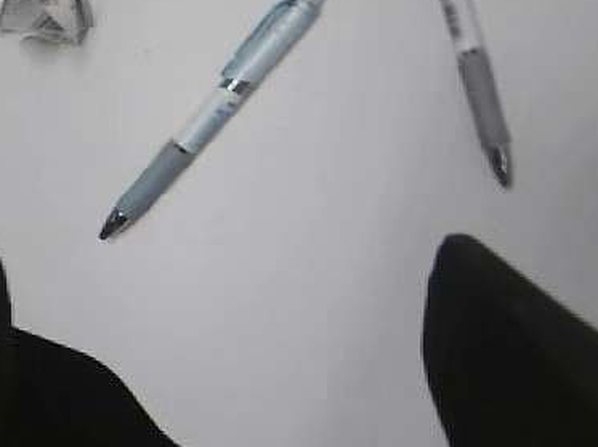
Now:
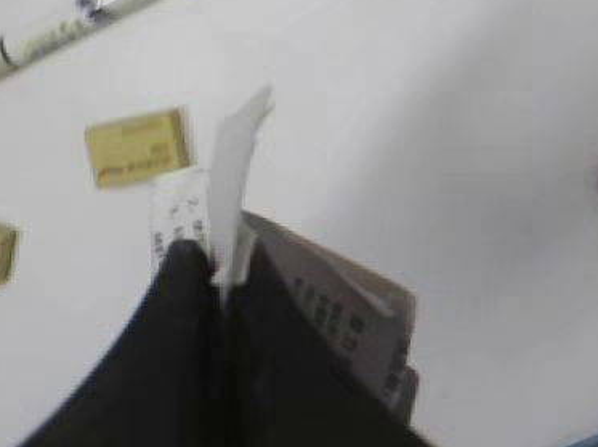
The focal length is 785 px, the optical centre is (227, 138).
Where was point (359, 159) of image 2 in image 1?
out of view
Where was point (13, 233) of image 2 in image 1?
out of view
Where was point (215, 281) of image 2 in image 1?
on the gripper
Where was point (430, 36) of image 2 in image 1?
out of view
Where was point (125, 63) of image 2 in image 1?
out of view
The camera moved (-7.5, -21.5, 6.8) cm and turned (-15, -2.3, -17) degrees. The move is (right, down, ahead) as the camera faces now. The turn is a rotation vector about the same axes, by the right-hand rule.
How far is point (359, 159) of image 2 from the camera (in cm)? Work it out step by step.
Same point in image 1: out of view, so can't triangulate
Estimated depth ≈ 25.4 cm
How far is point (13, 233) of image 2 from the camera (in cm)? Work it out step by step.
Same point in image 1: out of view, so can't triangulate
Estimated depth ≈ 28.9 cm
